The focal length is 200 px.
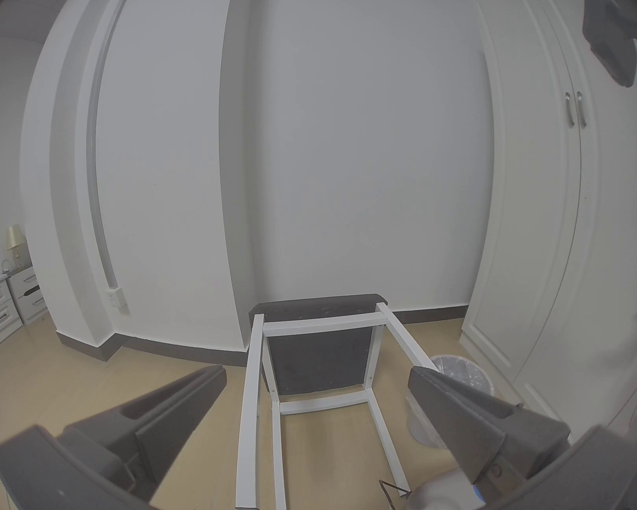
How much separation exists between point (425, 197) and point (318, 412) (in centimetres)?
100.7

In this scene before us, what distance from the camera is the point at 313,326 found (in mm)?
466

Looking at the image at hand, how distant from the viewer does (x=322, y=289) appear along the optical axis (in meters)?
0.998

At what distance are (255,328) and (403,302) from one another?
0.852m

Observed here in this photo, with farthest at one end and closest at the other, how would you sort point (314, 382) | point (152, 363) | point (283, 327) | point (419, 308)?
point (419, 308) → point (152, 363) → point (314, 382) → point (283, 327)

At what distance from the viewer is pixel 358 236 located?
3.040ft

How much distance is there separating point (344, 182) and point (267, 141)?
1.224ft

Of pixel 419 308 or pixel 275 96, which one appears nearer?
pixel 275 96

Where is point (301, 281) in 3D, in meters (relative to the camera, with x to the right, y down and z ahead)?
(-0.082, 0.129, 0.982)

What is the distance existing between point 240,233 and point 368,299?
542 millimetres

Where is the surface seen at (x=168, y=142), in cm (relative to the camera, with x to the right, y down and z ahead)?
(-48.9, -37.9, 52.7)

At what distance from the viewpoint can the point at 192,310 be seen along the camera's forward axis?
71.2 cm

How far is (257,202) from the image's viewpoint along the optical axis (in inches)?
34.09

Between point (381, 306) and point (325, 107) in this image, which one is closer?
point (381, 306)

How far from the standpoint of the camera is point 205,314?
72.0 cm

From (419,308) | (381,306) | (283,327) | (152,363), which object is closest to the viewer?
(283,327)

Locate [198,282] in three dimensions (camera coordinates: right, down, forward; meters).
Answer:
(-0.440, 0.096, 0.678)

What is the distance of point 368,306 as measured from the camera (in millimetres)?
538

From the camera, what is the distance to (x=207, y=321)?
72.9 centimetres

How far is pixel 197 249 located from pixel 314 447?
756 millimetres

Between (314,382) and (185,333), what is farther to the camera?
(185,333)

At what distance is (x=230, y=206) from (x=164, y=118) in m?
0.392

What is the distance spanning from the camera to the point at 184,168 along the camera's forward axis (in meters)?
0.559
